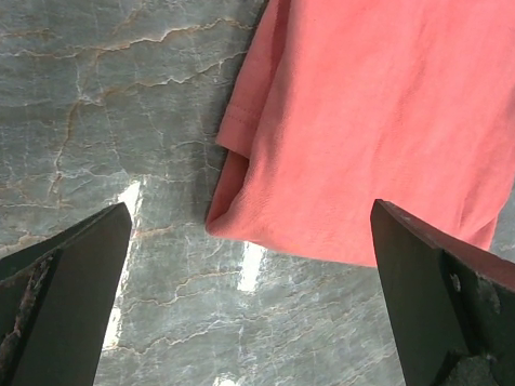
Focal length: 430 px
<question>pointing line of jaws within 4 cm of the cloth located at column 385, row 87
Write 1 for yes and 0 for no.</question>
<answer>0</answer>
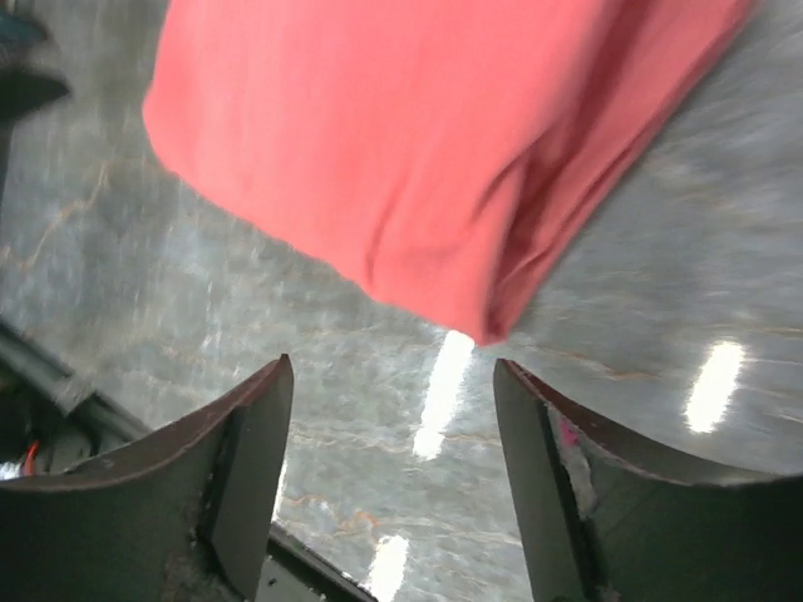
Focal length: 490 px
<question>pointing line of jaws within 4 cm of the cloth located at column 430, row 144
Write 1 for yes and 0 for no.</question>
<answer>1</answer>
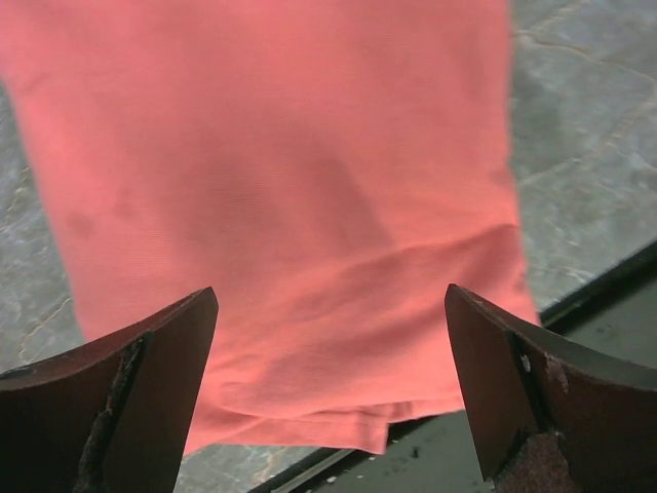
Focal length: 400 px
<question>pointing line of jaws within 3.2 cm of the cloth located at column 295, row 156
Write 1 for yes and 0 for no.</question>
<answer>1</answer>
